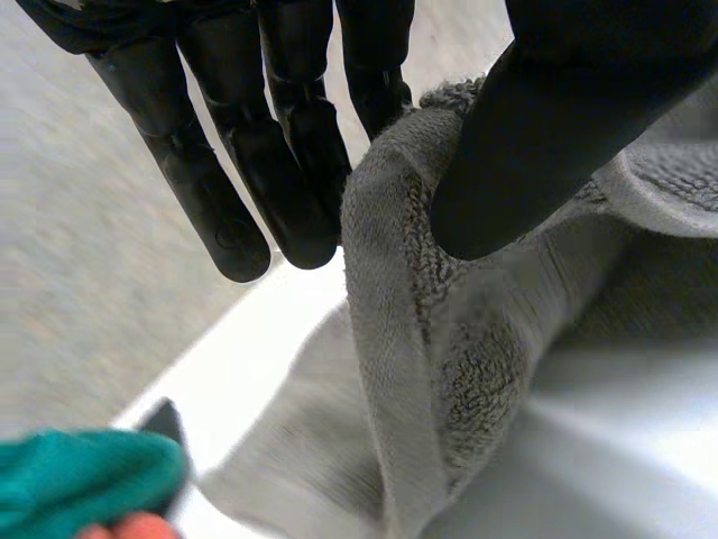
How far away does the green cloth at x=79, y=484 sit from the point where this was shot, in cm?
24.7 centimeters
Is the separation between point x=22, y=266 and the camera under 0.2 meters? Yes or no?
no
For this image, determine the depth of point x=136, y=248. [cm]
57.5 centimeters
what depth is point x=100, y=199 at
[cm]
55.2 centimeters
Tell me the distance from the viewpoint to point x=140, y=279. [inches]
22.8 inches
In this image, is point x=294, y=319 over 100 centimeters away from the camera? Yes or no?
no
